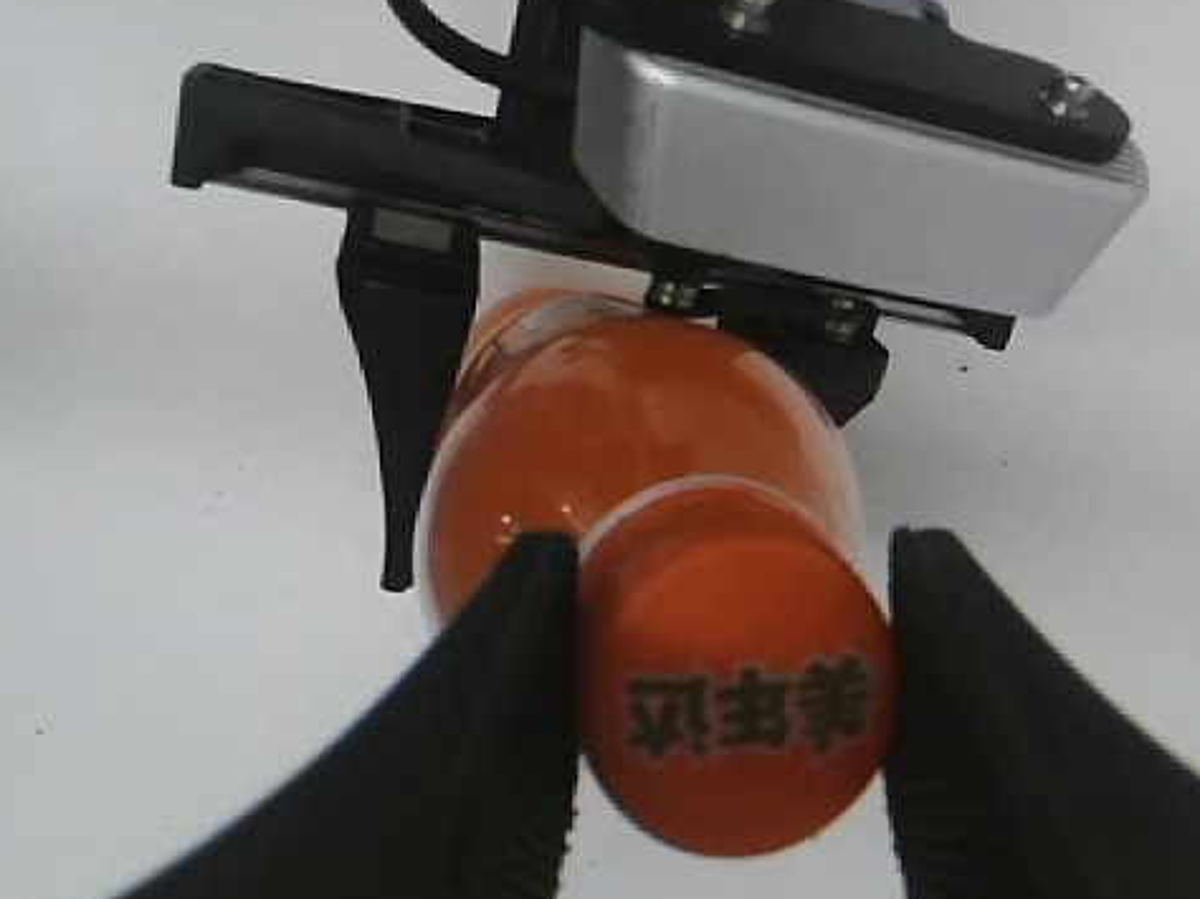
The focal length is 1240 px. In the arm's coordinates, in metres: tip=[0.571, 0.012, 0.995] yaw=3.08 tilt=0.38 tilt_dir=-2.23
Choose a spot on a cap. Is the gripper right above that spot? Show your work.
Cap: pixel (737, 700)
Where the gripper would land: (738, 626)
Gap right in the picture ≈ -0.004 m
Gap up in the picture ≈ -0.002 m
Picture right, in the arm's axes = (cos(yaw), sin(yaw)) = (cos(3.08), sin(3.08)) = (-0.998, 0.062)
Picture up, in the arm's axes = (-sin(yaw), cos(yaw)) = (-0.062, -0.998)
Move = gap right × picture right + gap up × picture up = -0.004 × (-0.998, 0.062) + (-0.002) × (-0.062, -0.998) = (0.004, 0.002) m
Target = tip + move = (0.571, 0.012) + (0.004, 0.002) = (0.575, 0.014) m
Length of the move = √(0.004² + 0.002²) = 0.004 m
Lined up (within 0.02 m)? 0.004 < 0.02, so yes
